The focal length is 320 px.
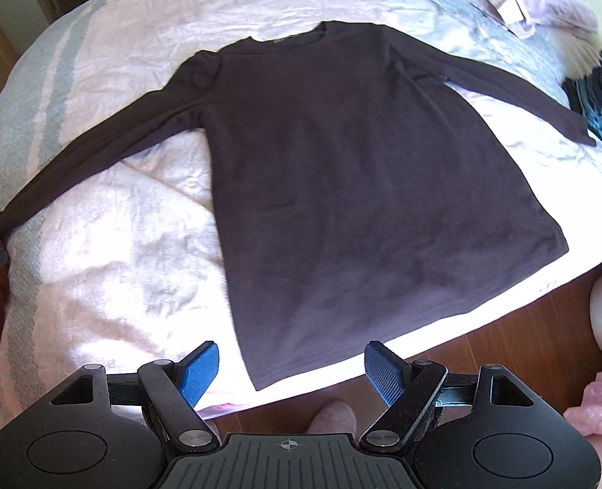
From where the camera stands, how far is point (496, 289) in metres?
0.354

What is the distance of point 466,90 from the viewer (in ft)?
1.793

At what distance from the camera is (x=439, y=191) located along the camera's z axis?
412 mm

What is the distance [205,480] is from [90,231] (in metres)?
0.447

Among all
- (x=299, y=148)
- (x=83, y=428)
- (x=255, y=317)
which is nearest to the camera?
(x=83, y=428)

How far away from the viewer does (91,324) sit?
12.86 inches

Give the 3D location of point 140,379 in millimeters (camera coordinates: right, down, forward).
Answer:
(-46, 38, 77)

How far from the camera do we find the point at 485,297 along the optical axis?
0.350m

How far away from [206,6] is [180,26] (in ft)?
0.399

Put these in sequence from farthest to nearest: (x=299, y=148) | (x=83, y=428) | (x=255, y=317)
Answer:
(x=299, y=148), (x=255, y=317), (x=83, y=428)

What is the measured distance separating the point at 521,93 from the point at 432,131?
0.350 m

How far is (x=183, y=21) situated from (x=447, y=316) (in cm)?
88.0

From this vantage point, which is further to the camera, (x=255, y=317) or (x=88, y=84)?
(x=88, y=84)

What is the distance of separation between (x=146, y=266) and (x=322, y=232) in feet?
0.734

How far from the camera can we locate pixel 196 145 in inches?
17.75

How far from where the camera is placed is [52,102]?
1.688ft

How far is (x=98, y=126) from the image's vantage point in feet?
1.531

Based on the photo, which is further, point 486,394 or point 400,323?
point 400,323

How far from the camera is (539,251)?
372mm

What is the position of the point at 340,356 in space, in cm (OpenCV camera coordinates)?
(4.3, 11.8, 32.1)

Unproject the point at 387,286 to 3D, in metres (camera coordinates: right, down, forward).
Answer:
(0.100, 0.047, 0.355)

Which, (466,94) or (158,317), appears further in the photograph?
(466,94)

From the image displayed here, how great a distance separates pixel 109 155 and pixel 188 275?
26.5 centimetres
